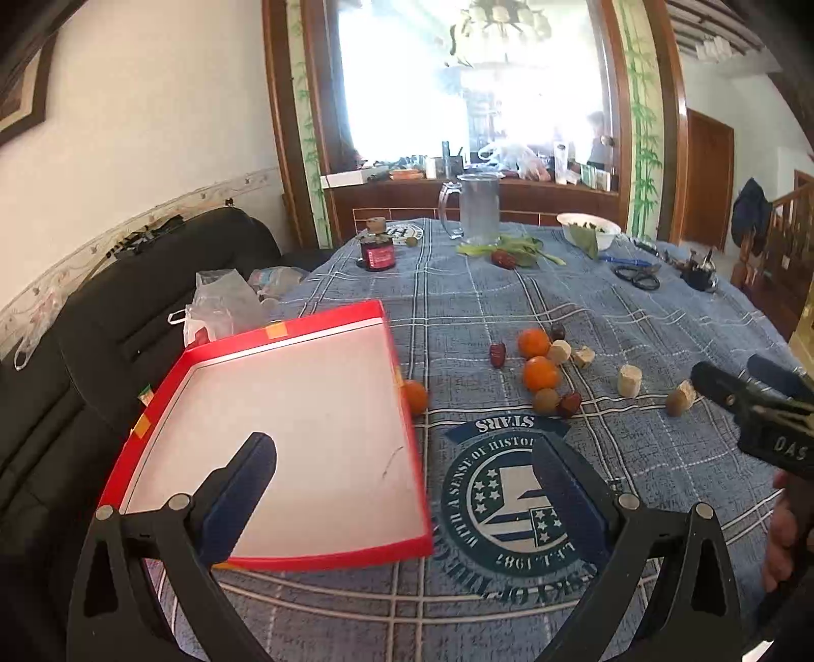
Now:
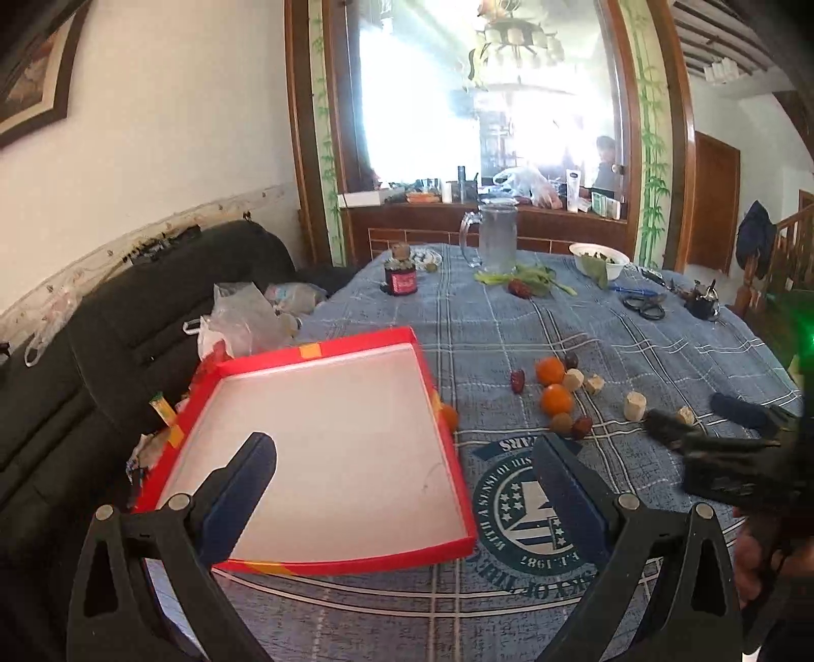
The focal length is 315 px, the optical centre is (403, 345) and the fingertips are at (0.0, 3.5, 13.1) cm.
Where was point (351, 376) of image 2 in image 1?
[316, 355]
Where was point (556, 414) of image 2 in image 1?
[540, 390]
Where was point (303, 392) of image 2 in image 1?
[270, 375]
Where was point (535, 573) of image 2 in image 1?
[513, 574]
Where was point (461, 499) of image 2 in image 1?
[421, 489]
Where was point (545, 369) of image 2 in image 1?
[528, 340]
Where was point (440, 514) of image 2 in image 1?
[399, 505]
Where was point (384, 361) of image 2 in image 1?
[351, 338]
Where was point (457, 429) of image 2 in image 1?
[428, 408]
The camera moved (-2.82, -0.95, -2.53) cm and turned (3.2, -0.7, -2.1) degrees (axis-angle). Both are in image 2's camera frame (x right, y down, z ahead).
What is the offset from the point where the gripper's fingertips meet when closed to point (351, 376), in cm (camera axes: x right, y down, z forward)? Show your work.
Same point in image 1: (316, 355)
Lens distortion: small
With the camera's turn undone = (316, 355) rotated by (-3.2, 0.7, 2.1) degrees = (319, 369)
Parallax in x = 319 - 351 = -32 px
Pixels from centre = 319 - 403 = -84 px
Depth = (focal length · move right - pixels from centre · move ahead) / parallax = (315 · (-2.82) - (-84) · (-2.53)) / (-32) = (-888.3 - 212.52) / (-32) = -1100.82 / (-32) = 34.4 cm
Right of the camera ≈ -5.8 cm
Down from the camera ≈ 3.5 cm
From the fingertips = (right, down, depth) - fingertips = (-5.8, 3.5, 34.4) - (0.0, 3.5, 13.1) = (-5.8, 0.0, 21.3) cm
Is that point where the fingertips would close? no
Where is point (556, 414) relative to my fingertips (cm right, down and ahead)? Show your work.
Same point in image 1: (540, 390)
Lens distortion: too large to triangulate
Estimated depth ≈ 26.8 cm
Right of the camera ≈ 14.4 cm
Down from the camera ≈ 6.6 cm
From the fingertips = (right, down, depth) - fingertips = (14.4, 6.6, 26.8) - (0.0, 3.5, 13.1) = (14.4, 3.1, 13.7) cm
Is that point where the fingertips would close? no
